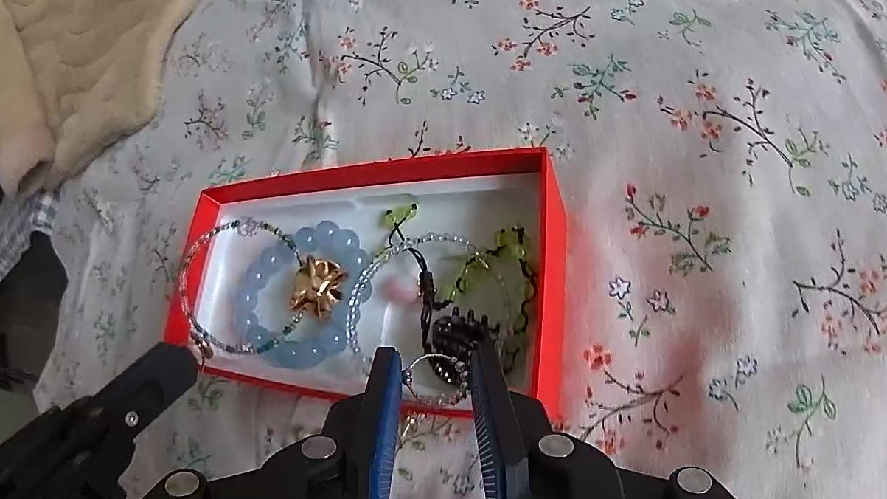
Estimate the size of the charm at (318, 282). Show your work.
Actual span ≈ 2.3 cm
Endpoints: (310, 312), (325, 260)
Span in the image = √((325 - 310)² + (312 - 260)²) = 54 px
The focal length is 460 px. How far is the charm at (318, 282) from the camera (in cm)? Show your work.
Distance from the camera = focal length · actual span / span in the image = 460 · 2.3 / 54 = 19.6 cm
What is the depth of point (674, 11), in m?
0.208
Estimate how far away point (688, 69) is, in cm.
19.0
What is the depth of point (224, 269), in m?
0.223
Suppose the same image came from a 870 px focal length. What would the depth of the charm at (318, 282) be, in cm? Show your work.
Distance from the camera = focal length · actual span / span in the image = 870 · 2.3 / 54 = 37.1 cm
